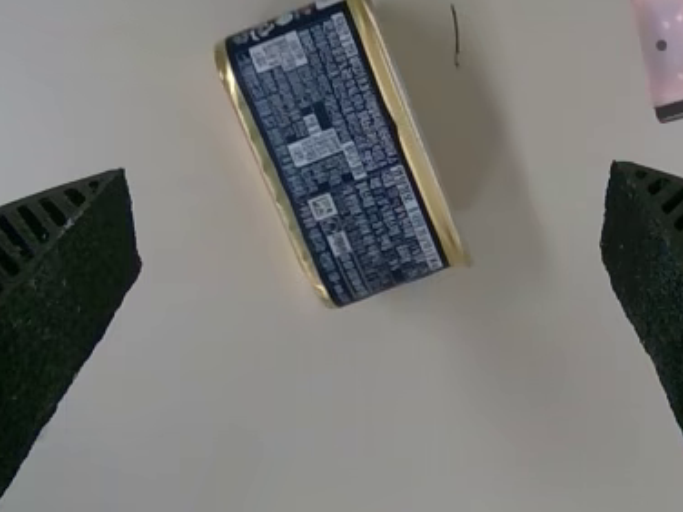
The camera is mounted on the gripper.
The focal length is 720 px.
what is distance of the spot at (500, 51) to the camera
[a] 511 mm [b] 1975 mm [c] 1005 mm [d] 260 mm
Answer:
d
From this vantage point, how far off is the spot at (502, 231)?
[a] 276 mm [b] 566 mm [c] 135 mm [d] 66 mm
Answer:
a
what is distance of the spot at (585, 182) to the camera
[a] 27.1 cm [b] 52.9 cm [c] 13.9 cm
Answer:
a
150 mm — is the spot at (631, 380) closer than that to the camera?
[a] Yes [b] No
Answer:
b
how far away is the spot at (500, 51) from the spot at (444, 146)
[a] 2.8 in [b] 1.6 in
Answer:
b
